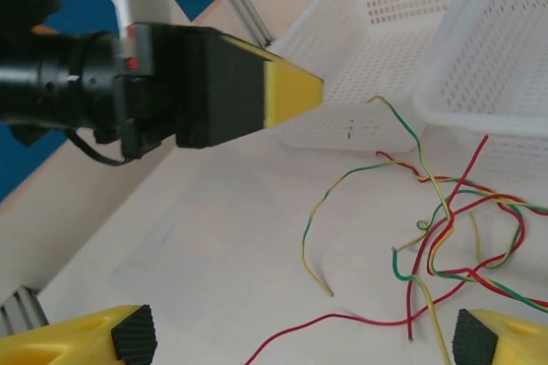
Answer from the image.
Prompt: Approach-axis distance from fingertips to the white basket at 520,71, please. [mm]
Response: 367 millimeters

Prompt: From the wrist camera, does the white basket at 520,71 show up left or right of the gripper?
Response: right

